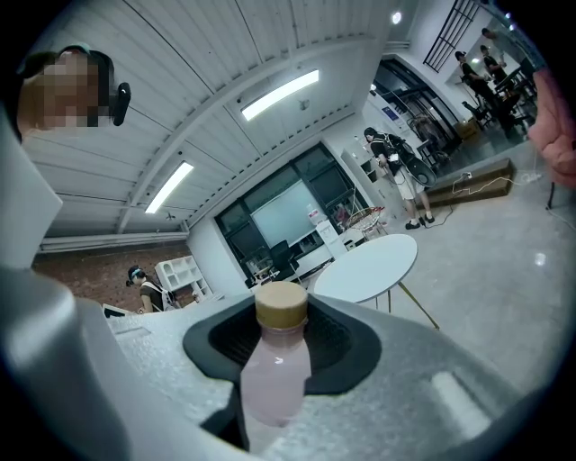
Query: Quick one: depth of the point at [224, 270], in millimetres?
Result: 3353 millimetres.
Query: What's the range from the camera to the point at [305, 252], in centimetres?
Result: 325.3 centimetres.
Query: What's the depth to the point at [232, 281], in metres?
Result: 3.313 metres.
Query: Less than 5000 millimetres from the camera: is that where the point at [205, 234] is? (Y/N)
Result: Y.
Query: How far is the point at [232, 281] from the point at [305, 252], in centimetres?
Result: 204.4 centimetres.
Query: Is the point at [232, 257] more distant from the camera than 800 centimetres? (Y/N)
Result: N.
